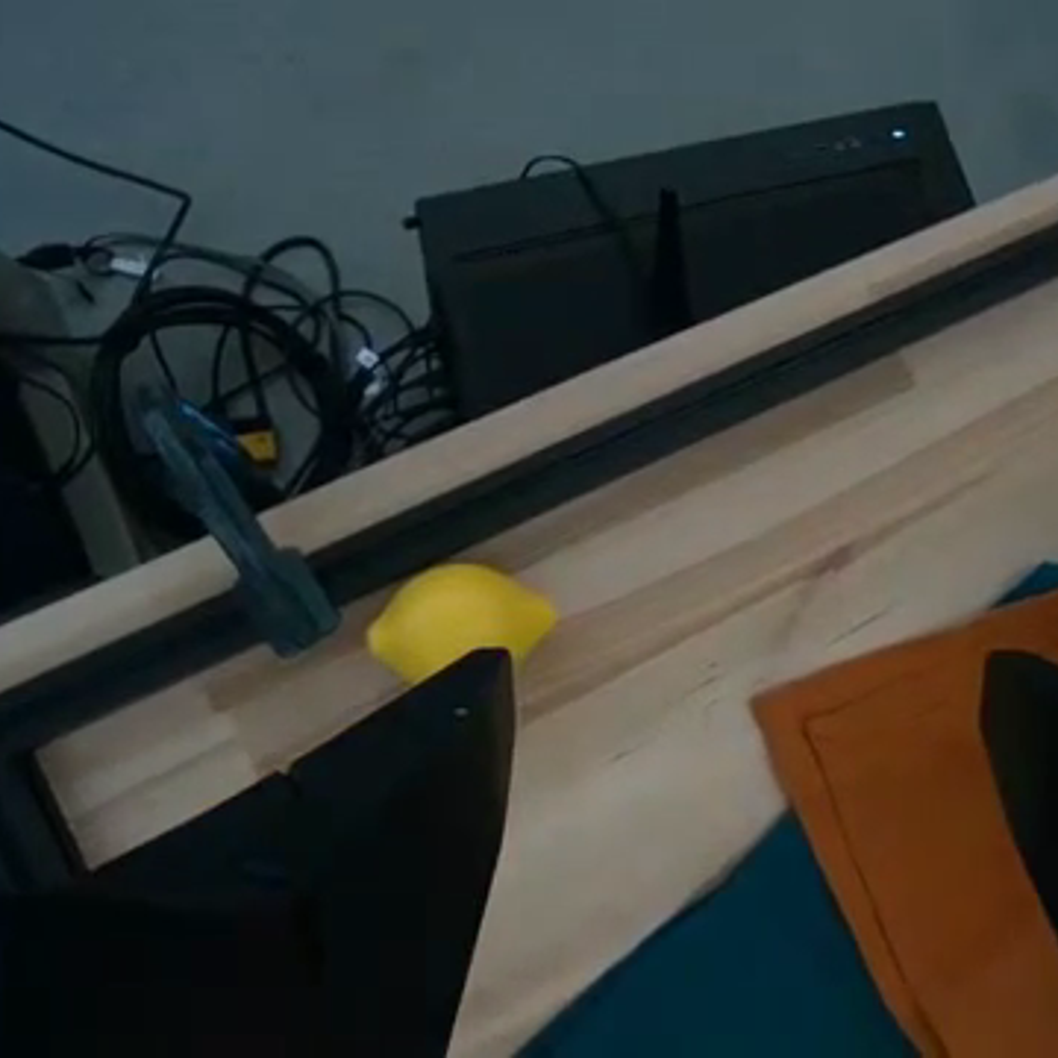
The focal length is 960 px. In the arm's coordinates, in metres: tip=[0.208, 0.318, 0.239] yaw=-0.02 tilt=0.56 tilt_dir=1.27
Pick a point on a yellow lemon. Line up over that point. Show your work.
Yellow lemon: pixel (462, 612)
Spot straight below the gripper: (584, 714)
Gap right in the picture ≈ -0.043 m
Gap up in the picture ≈ 0.033 m
Picture right, in the arm's axes = (cos(yaw), sin(yaw)) = (cos(-0.02), sin(-0.02)) = (1.000, -0.020)
Picture up, in the arm's axes = (-sin(yaw), cos(yaw)) = (0.020, 1.000)
Move = gap right × picture right + gap up × picture up = -0.043 × (1.000, -0.020) + 0.033 × (0.020, 1.000) = (-0.042, 0.034) m
Goal = tip + move = (0.208, 0.318) + (-0.042, 0.034) = (0.166, 0.352) m
Length of the move = √((-0.042)² + 0.034²) = 0.054 m
Already lined up (within 0.02 m)? 0.054 ≥ 0.02, so no
